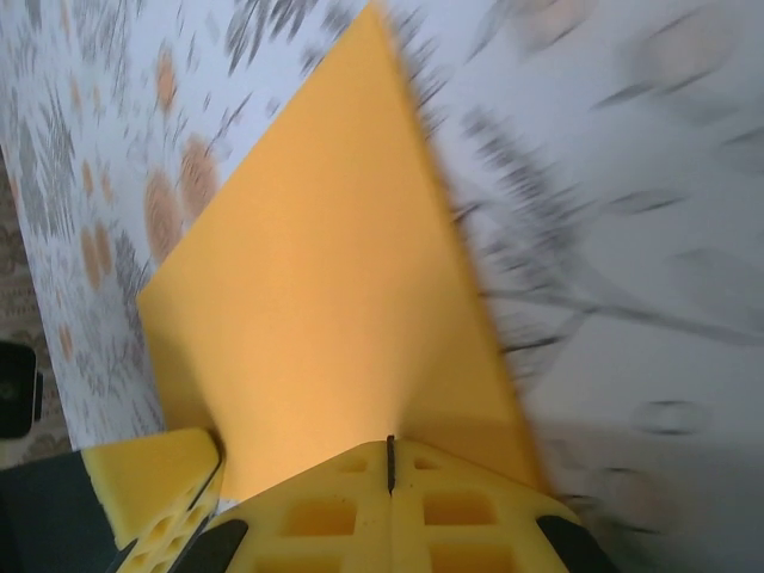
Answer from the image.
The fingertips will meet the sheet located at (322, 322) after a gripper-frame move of 15 millimeters to the left, 19 millimeters up and 24 millimeters forward.
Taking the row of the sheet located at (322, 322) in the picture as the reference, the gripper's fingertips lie below it.
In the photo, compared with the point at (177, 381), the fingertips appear lower.
